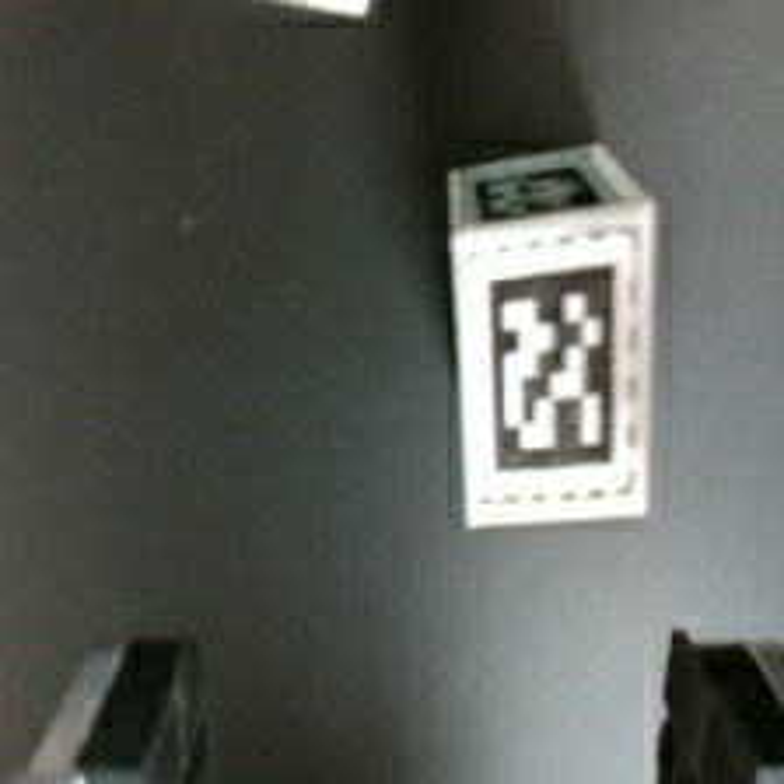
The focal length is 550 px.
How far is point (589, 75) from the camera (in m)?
0.11
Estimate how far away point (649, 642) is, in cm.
13.6
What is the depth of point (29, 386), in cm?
13.3
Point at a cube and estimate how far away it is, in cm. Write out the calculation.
Location: (554, 250)
Edge pixels: (455, 339), (651, 331)
Apparent size = √((651 - 455)² + (339 - 331)²) = 196 px
Real size ≈ 3.1 cm
Distance = focal length × real size / apparent size = 550 × 3.1 / 196 = 8.7 cm
